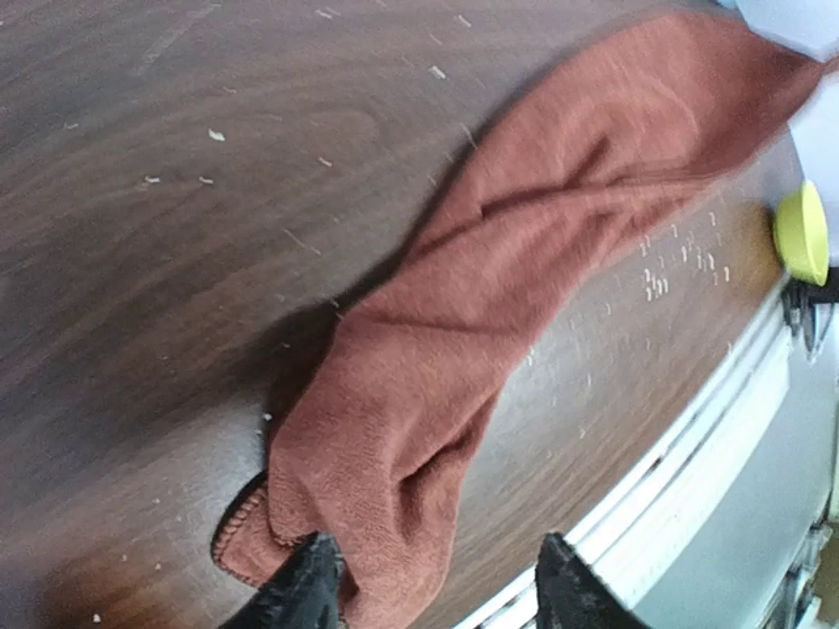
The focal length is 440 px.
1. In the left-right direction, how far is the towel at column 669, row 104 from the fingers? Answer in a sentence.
Measured sideways from the fingers, the position of the towel is 20.0 centimetres right.
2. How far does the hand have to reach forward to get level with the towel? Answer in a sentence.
The forward offset of the towel from the gripper's fingertips along the gripper's axis is 29.7 centimetres.
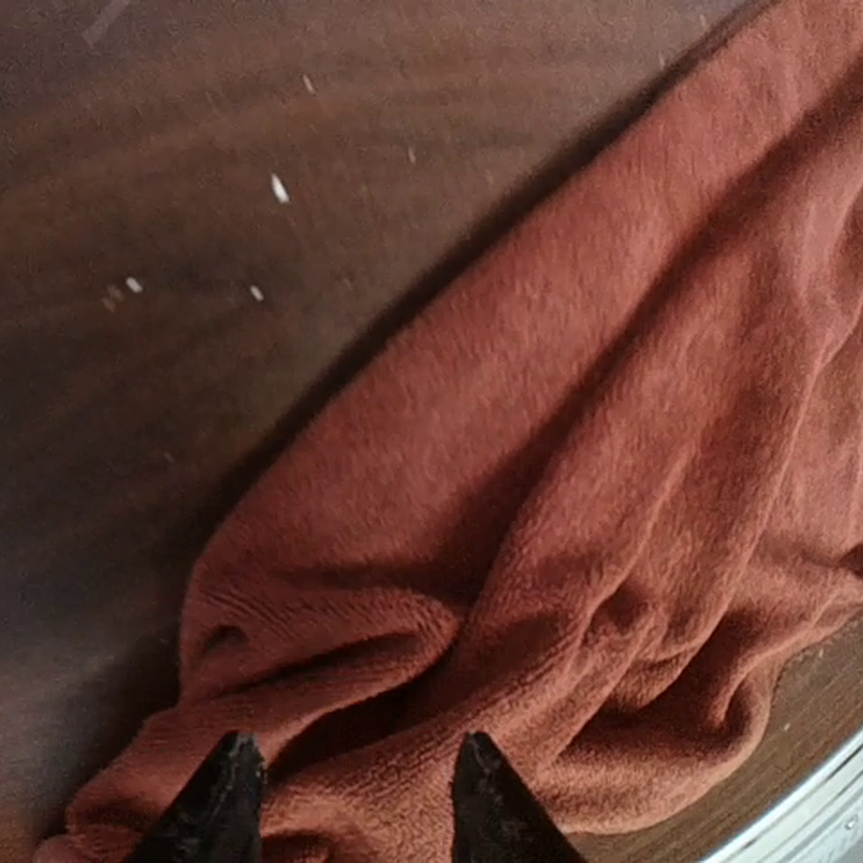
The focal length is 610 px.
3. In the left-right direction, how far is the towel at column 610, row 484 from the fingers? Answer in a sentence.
Measured sideways from the fingers, the position of the towel is 5.7 centimetres right.
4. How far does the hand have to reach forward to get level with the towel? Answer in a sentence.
The forward offset of the towel from the gripper's fingertips along the gripper's axis is 5.0 centimetres.
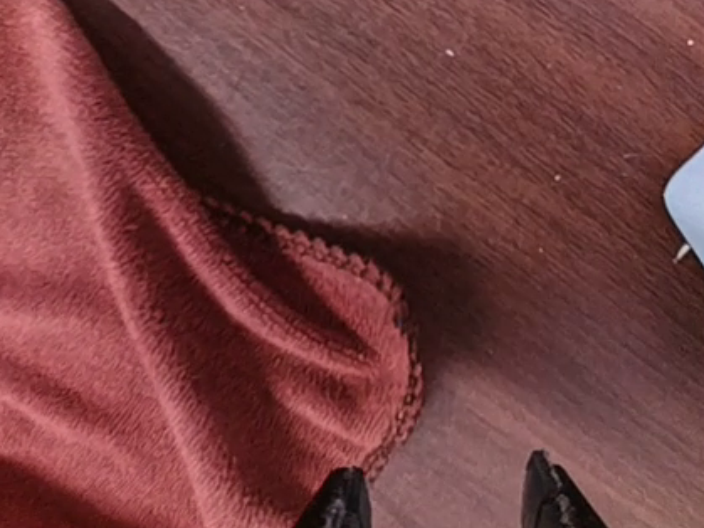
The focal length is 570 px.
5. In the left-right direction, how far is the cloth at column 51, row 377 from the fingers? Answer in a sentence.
Measured sideways from the fingers, the position of the cloth at column 51, row 377 is 11.4 centimetres left.
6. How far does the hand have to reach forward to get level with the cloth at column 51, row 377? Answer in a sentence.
The forward offset of the cloth at column 51, row 377 from the gripper's fingertips along the gripper's axis is 3.7 centimetres.
